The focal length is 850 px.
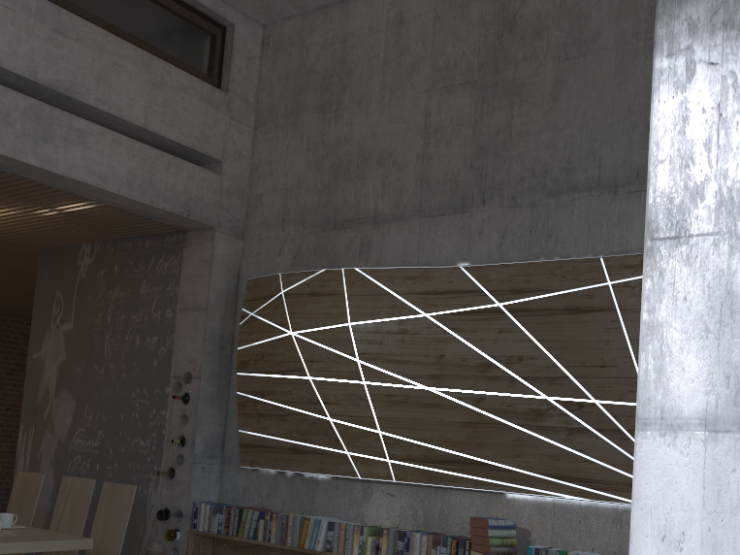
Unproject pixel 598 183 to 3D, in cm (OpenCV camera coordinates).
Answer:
(146, -59, 546)

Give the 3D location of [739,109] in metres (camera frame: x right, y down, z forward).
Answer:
(0.67, -0.30, 1.56)

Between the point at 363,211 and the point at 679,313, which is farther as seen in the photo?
the point at 363,211

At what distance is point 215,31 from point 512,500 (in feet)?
15.0

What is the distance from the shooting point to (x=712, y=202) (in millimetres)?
1556

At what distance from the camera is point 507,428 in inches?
212

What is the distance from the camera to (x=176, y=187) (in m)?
6.85

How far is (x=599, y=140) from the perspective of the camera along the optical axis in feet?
18.1

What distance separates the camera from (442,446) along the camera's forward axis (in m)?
5.62

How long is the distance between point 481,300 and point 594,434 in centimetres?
121

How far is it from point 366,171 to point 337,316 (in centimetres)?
122

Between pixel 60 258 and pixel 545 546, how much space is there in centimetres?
561

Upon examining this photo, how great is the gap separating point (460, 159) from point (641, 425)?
4756 millimetres

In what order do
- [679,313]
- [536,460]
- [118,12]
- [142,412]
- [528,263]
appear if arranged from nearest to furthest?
[679,313] → [536,460] → [528,263] → [118,12] → [142,412]

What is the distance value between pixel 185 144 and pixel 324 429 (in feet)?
8.36

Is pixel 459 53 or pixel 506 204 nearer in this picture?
pixel 506 204

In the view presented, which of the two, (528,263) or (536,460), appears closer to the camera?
(536,460)

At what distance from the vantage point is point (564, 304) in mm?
5383

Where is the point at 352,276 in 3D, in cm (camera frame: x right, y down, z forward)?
(-12, -1, 623)

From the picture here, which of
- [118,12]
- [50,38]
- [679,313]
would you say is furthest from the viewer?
[118,12]

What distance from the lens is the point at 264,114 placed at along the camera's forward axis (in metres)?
7.53

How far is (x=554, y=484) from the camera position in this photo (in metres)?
5.13

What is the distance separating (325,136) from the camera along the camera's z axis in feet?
23.1
